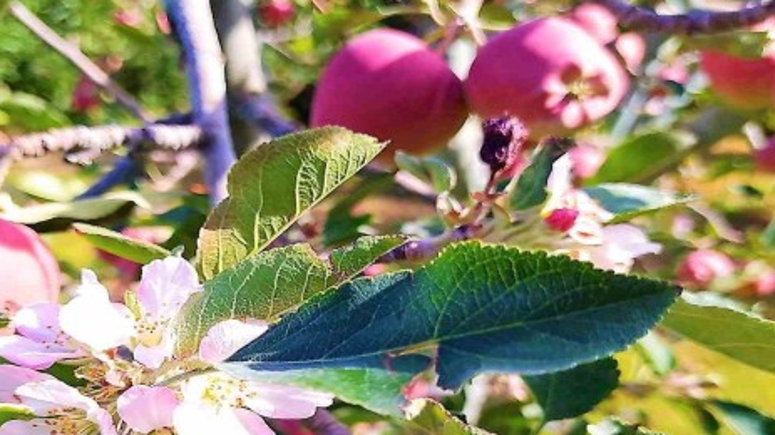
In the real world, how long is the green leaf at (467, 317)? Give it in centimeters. 8.3 centimeters
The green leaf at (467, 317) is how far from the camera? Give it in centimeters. 27.0 centimeters
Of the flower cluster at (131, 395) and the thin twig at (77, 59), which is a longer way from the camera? the thin twig
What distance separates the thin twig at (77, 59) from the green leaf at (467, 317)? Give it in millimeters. 421 millimeters
